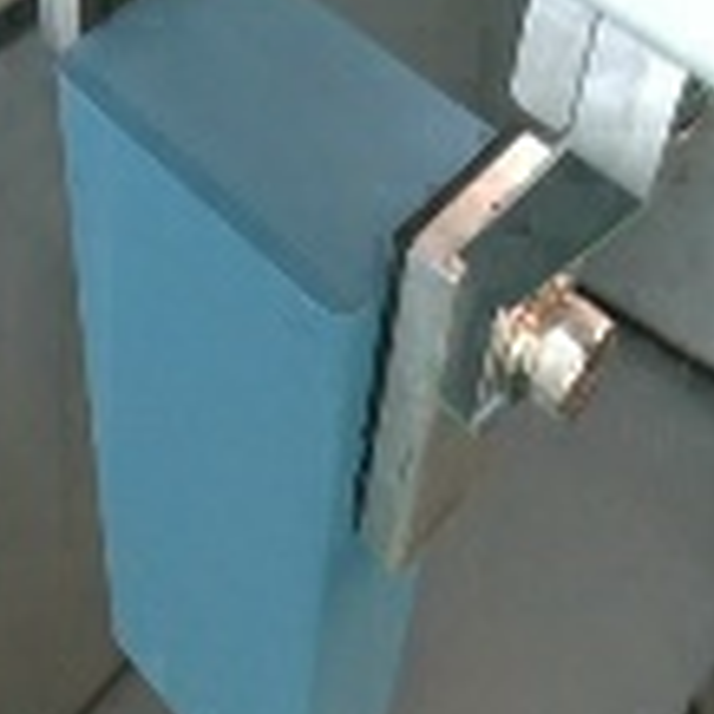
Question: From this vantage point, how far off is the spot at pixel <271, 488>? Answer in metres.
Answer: I'd say 0.139 m.

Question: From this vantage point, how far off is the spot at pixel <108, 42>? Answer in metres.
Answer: I'd say 0.139 m.

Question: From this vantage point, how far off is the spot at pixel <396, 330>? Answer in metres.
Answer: I'd say 0.120 m.

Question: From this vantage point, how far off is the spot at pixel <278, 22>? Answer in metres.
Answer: I'd say 0.143 m.

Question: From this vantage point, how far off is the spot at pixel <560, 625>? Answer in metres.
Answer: I'd say 0.512 m.

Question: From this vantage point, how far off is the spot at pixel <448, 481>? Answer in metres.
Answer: I'd say 0.136 m.

